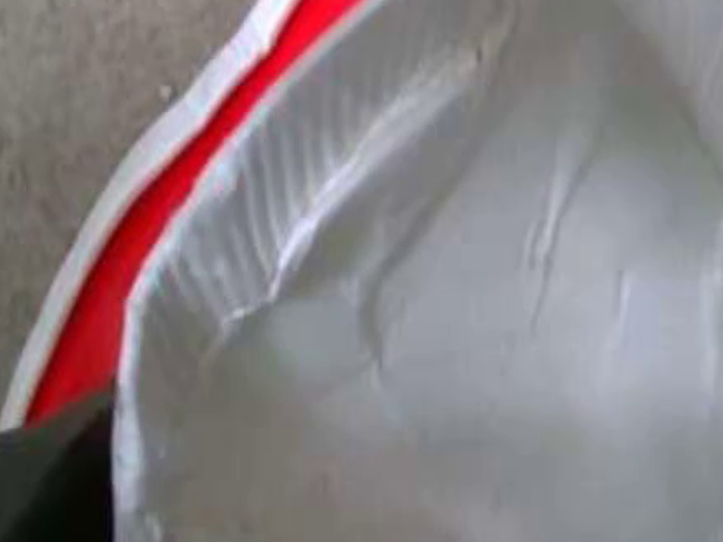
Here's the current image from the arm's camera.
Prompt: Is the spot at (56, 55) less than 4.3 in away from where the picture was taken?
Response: No.

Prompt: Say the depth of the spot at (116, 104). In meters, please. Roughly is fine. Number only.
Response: 0.18

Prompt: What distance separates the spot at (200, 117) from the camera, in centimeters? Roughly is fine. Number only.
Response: 17

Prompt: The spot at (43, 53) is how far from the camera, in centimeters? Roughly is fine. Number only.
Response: 18

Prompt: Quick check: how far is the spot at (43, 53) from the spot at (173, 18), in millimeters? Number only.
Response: 31

